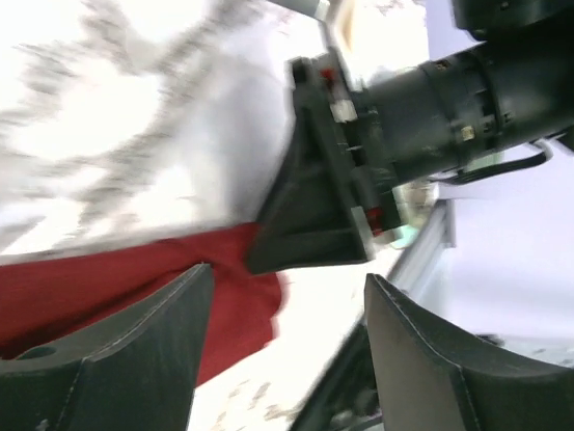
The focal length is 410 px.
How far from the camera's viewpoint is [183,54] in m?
0.226

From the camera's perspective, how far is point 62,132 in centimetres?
18.0

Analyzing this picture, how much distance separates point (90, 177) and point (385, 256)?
360 mm

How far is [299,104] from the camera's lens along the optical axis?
0.584ft

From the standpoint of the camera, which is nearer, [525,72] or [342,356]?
[525,72]

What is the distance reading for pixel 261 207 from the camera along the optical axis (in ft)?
0.889

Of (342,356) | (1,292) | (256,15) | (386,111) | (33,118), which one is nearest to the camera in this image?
(1,292)

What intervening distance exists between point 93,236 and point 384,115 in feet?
0.493

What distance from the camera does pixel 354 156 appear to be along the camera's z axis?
19.8cm

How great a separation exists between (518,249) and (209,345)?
584 mm

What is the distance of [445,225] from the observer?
660mm

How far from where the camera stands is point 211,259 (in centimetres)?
23.8

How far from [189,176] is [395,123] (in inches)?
4.66

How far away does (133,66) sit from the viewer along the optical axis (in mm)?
203

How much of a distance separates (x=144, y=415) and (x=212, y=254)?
0.155m

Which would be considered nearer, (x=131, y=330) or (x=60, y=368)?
(x=60, y=368)

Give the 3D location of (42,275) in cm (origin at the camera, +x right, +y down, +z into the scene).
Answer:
(-9.4, 2.3, 15.8)

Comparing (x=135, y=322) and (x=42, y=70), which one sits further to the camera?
(x=42, y=70)

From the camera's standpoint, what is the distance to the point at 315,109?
7.00 inches

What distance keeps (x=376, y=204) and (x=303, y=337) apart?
0.609ft

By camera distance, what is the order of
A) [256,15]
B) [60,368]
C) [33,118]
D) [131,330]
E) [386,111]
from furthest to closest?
[256,15], [386,111], [33,118], [131,330], [60,368]

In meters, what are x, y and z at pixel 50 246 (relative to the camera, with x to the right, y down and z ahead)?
(-0.103, 0.014, 0.180)

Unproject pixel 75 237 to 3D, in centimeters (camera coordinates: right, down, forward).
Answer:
(-9.7, 1.0, 18.8)
